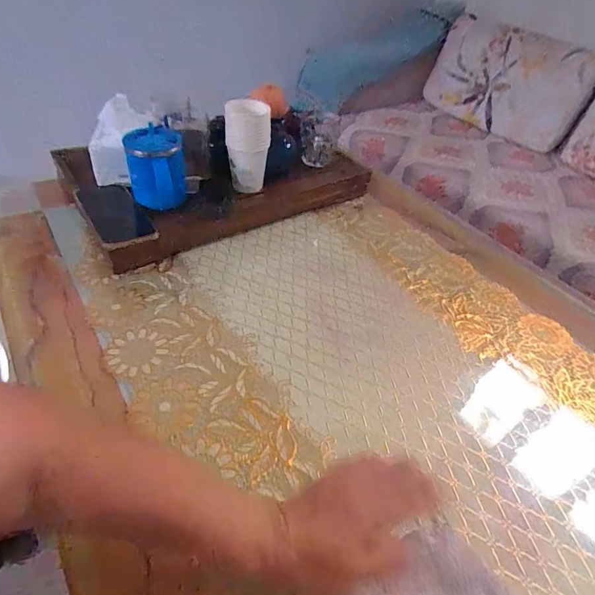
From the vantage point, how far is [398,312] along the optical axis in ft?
2.043

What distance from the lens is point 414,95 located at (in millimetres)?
1625

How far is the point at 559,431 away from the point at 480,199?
2.655 feet

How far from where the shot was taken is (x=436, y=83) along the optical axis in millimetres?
1493

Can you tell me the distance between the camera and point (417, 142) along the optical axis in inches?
50.66

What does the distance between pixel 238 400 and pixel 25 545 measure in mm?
553

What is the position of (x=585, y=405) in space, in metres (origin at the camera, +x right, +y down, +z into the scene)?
(0.368, 0.136, 0.535)

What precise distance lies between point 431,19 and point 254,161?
106.0 centimetres

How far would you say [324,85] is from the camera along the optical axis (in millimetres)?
1287

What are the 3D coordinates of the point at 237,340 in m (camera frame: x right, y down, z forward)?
(-0.080, 0.056, 0.550)

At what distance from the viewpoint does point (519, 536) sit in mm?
414

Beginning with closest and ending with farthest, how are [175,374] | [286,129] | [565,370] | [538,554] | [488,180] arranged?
[538,554]
[175,374]
[565,370]
[286,129]
[488,180]

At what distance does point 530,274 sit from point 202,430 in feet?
1.944

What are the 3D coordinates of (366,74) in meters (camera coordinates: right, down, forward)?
(0.236, -0.760, 1.331)

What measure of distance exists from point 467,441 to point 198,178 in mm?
572

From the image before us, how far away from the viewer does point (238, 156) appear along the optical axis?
0.649 metres

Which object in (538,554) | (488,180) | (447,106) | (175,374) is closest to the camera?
(538,554)

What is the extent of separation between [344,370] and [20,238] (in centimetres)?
55.5

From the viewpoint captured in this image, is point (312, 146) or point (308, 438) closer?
point (308, 438)

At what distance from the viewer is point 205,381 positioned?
498 millimetres

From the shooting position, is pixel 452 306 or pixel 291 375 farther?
pixel 452 306

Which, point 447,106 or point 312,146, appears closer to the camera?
point 312,146

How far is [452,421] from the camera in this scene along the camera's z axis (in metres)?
0.500
